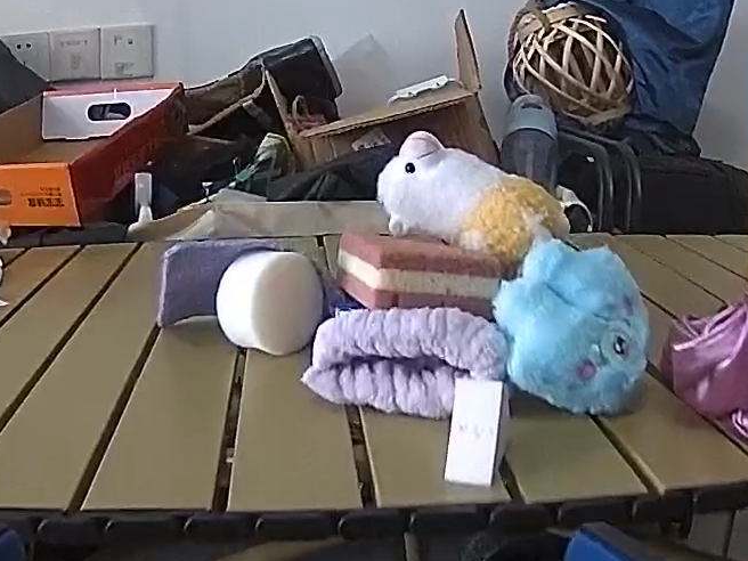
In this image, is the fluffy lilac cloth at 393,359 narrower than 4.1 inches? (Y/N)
Y.
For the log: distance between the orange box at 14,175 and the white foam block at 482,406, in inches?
26.5
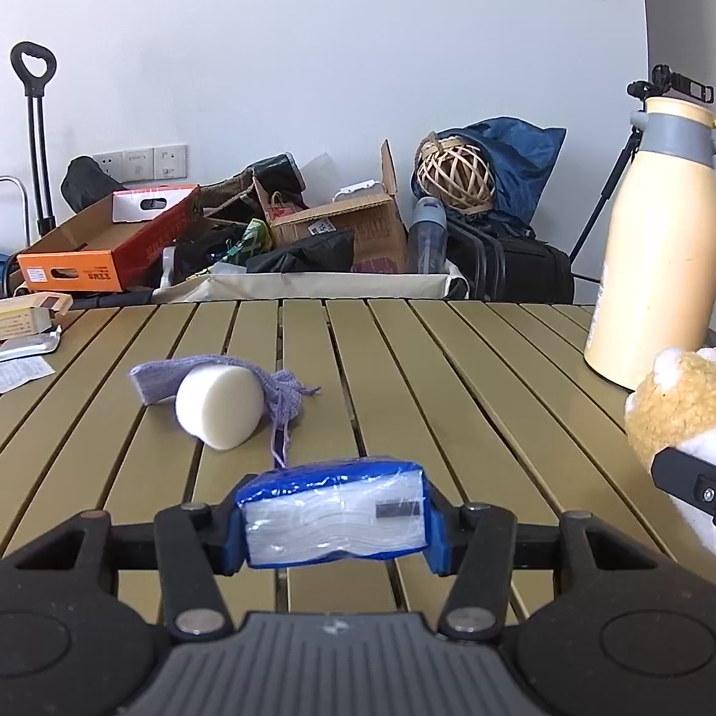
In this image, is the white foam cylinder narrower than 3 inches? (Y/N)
Y.
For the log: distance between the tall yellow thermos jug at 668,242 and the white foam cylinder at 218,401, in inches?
16.8
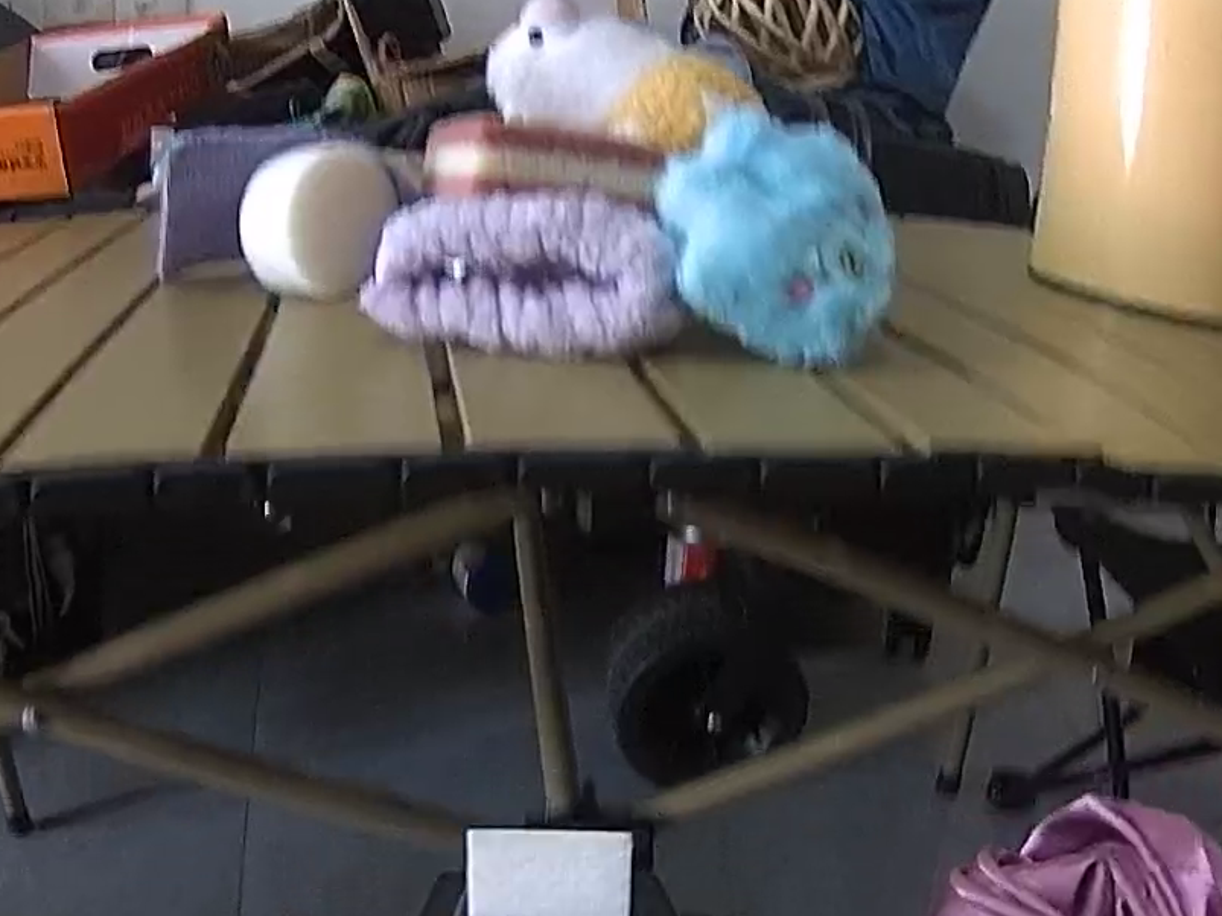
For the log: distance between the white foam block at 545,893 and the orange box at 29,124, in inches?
31.1
